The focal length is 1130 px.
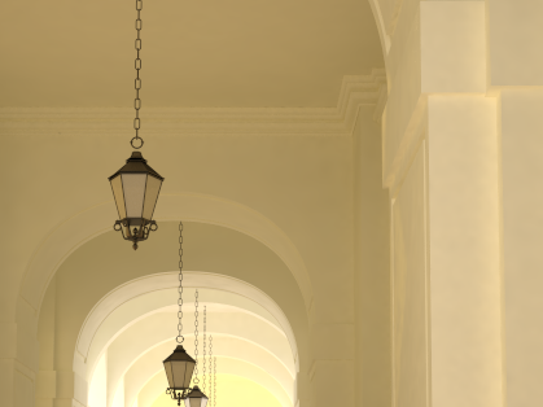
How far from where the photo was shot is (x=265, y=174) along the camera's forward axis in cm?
1400

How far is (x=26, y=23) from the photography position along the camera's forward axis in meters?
11.7

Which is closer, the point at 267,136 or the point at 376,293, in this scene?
the point at 376,293

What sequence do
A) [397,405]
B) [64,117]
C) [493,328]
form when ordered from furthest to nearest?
[64,117] → [397,405] → [493,328]

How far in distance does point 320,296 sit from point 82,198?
10.2 ft

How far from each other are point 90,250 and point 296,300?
11.2 ft

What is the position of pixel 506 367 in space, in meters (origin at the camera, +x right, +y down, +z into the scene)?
(1.00, 0.69, 4.80)

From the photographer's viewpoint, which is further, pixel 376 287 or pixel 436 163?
pixel 376 287

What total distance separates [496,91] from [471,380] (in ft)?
4.18

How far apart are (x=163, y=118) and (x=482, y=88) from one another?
29.9 ft

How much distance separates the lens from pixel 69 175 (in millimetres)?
13946

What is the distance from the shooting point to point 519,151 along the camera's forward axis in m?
5.05

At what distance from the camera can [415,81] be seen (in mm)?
5378

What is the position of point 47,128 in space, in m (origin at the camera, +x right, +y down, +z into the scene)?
(-2.72, -0.88, 14.02)

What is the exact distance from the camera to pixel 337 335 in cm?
1344

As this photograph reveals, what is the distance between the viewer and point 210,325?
89.1ft

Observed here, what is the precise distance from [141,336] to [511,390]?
22783mm

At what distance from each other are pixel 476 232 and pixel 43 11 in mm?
7400

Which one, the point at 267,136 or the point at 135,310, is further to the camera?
the point at 135,310

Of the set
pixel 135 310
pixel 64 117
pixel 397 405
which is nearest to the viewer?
pixel 397 405

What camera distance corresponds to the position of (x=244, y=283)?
18403 millimetres

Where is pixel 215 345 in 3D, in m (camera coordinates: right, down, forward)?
(-1.52, 3.86, 30.86)

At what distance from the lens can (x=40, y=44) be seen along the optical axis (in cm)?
1222
